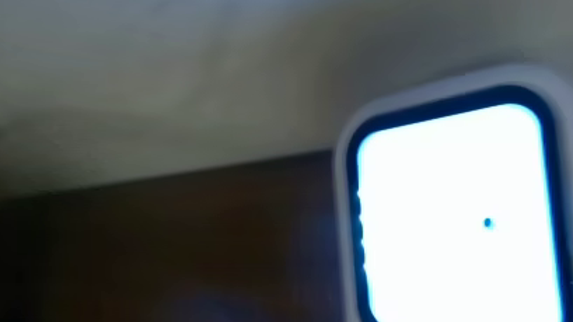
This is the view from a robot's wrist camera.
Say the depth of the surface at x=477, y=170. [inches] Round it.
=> 6 inches
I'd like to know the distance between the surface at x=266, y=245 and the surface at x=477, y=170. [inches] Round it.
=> 7 inches
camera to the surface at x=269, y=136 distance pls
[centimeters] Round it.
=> 31 centimeters
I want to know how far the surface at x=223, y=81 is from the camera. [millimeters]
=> 260 millimeters
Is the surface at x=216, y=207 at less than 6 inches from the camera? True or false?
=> false
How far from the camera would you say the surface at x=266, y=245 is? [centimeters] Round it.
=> 30 centimeters
